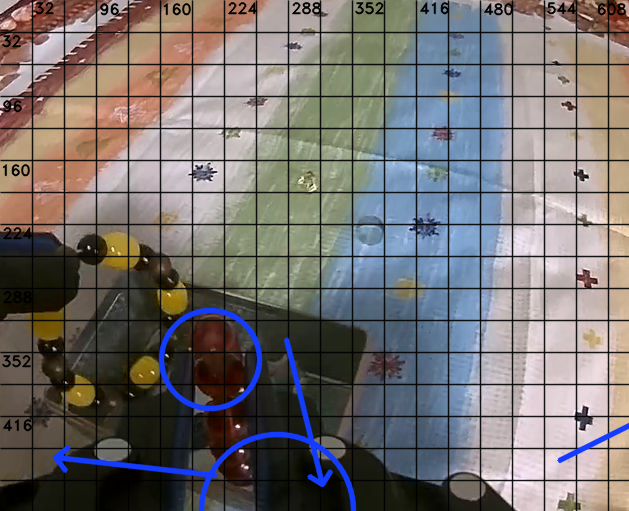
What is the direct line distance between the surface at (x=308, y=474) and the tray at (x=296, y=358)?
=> The segment joining the surface at (x=308, y=474) and the tray at (x=296, y=358) has a length of 0.131 metres.
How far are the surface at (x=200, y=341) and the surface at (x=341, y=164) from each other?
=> The actual distance between the surface at (x=200, y=341) and the surface at (x=341, y=164) is close to 0.289 metres.
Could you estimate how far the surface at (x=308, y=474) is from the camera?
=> In this image, the depth of the surface at (x=308, y=474) is roughly 0.076 metres.
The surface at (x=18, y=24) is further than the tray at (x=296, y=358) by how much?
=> The surface at (x=18, y=24) sits deeper in the scene than the tray at (x=296, y=358), by 0.449 metres.
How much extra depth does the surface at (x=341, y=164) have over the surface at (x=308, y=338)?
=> The surface at (x=341, y=164) is farther from the camera than the surface at (x=308, y=338) by 0.175 metres.
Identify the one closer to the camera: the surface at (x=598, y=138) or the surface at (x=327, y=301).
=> From the camera's viewpoint, the closer of the surface at (x=598, y=138) and the surface at (x=327, y=301) is the surface at (x=327, y=301).
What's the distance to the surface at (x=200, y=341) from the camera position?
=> Measured from the camera, the surface at (x=200, y=341) is 0.123 metres away.
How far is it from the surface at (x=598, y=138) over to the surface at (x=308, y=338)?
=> The distance of the surface at (x=598, y=138) from the surface at (x=308, y=338) is about 0.406 metres.
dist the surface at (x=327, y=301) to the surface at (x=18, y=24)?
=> Measured point to point, the surface at (x=327, y=301) and the surface at (x=18, y=24) are 0.812 metres apart.
